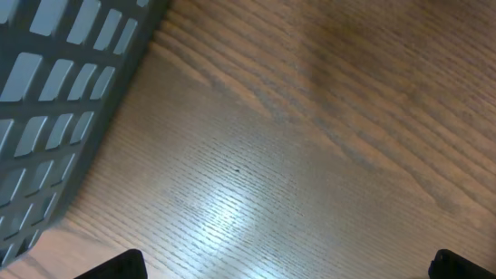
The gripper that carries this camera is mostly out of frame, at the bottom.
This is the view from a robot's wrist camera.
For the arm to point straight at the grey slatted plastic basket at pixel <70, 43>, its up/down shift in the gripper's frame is 6 centimeters up.
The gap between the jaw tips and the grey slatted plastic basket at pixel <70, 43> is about 16 centimeters.
